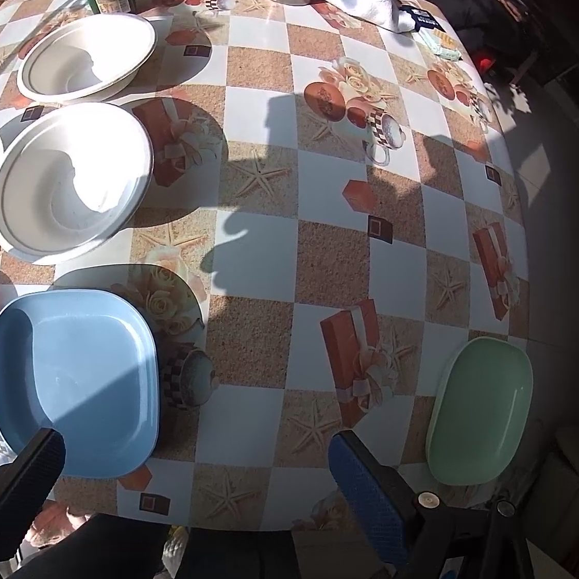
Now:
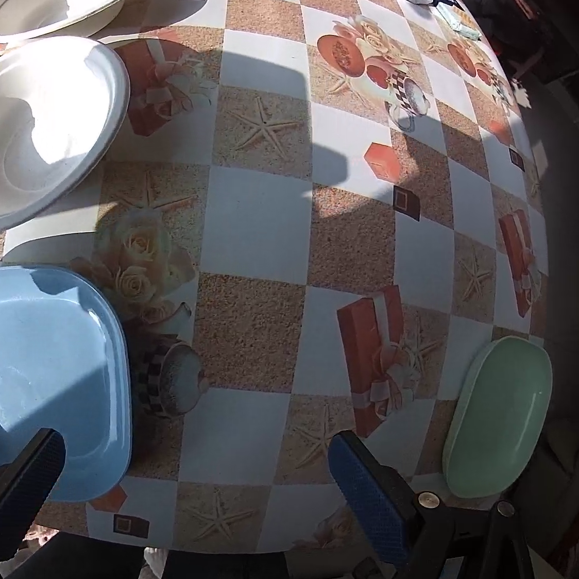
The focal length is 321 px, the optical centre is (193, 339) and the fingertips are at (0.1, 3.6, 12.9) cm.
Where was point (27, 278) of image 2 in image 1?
[75, 299]
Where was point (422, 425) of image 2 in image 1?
[403, 418]
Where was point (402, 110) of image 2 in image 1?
[378, 146]
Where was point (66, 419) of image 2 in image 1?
[103, 412]
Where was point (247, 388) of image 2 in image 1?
[249, 385]
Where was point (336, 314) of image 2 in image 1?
[319, 325]
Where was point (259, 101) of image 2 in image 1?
[255, 153]
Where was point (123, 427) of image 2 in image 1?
[151, 417]
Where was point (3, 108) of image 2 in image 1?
[49, 159]
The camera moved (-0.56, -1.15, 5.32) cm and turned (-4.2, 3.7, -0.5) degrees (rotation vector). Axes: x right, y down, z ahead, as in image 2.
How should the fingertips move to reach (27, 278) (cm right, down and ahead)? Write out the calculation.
Match in image 1: (75, 299)
Lens distortion: too large to triangulate
Depth by eye ≈ 16.4 cm
Right of the camera ≈ -9.5 cm
Down from the camera ≈ -3.5 cm
From the fingertips = (right, down, depth) - fingertips = (-9.5, -3.5, 16.4) - (0.1, 3.6, 12.9) = (-9.6, -7.1, 3.5) cm
Between the fingers? no
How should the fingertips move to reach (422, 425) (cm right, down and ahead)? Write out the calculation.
Match in image 1: (403, 418)
Lens distortion: too large to triangulate
Depth by eye ≈ 18.6 cm
Right of the camera ≈ 16.9 cm
Down from the camera ≈ 6.4 cm
From the fingertips = (right, down, depth) - fingertips = (16.9, 6.4, 18.6) - (0.1, 3.6, 12.9) = (16.8, 2.8, 5.7) cm
Between the fingers? no
